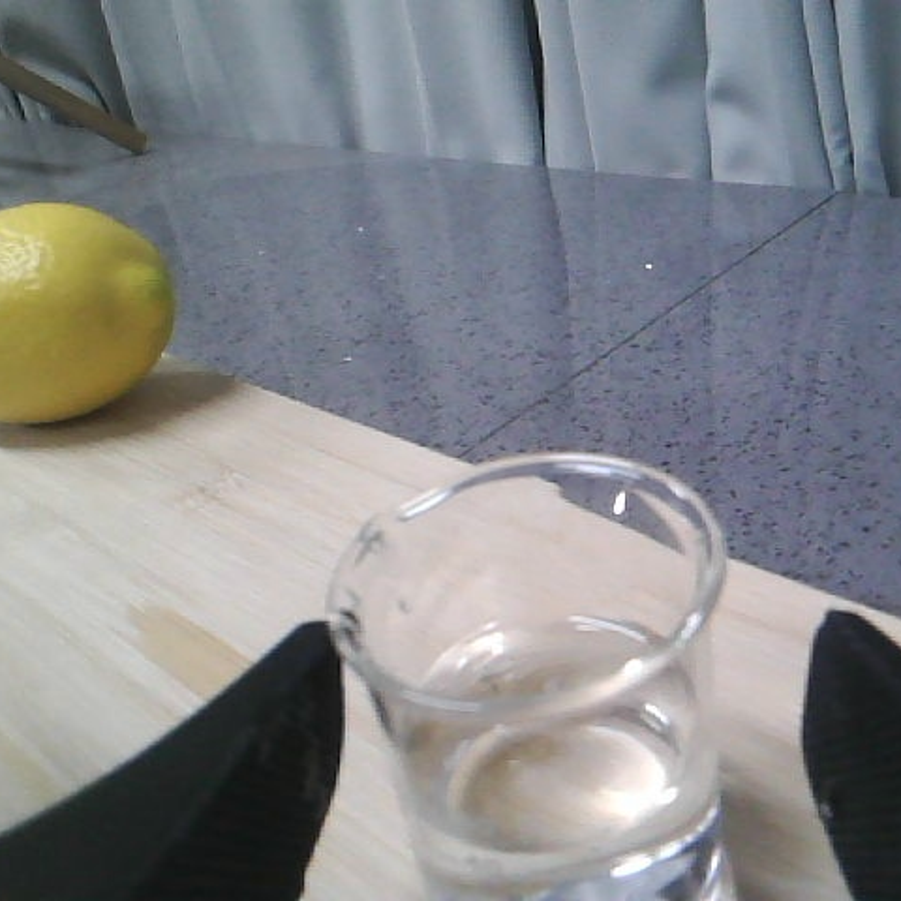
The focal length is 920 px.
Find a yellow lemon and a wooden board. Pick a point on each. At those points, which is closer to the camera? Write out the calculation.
Yellow lemon: pixel (77, 301), depth ≈ 26.2 cm
Wooden board: pixel (164, 530), depth ≈ 23.6 cm
Depths: 23.6 < 26.2
Closer to the camera: wooden board
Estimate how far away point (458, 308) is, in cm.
40.1
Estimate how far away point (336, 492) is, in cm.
24.4
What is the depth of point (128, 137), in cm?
75.9
